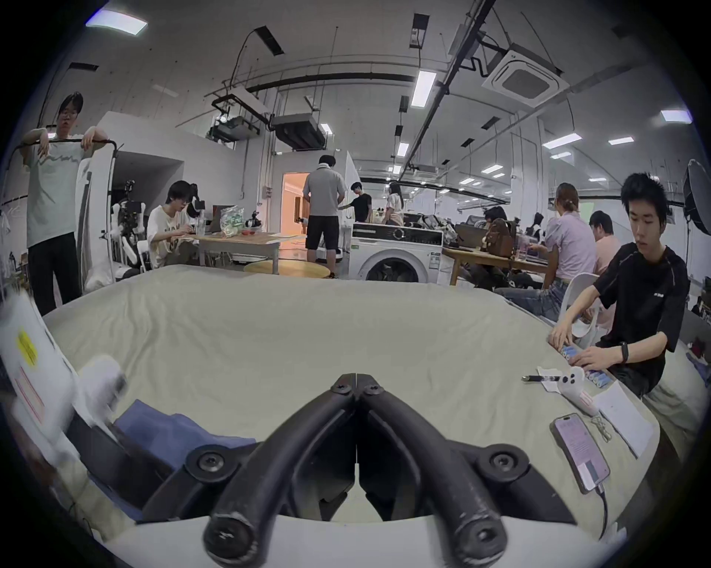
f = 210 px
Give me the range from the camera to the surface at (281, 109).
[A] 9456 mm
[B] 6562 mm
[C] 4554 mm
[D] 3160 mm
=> C
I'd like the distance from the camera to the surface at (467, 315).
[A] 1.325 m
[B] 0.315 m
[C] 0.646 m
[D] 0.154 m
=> C
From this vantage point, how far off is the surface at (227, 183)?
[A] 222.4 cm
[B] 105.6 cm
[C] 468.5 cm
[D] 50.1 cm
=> C
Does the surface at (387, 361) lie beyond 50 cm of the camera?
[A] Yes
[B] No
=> B
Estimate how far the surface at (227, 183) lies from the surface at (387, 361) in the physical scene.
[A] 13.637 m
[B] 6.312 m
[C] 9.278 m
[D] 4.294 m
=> B
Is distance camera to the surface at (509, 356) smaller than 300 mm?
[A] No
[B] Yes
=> A
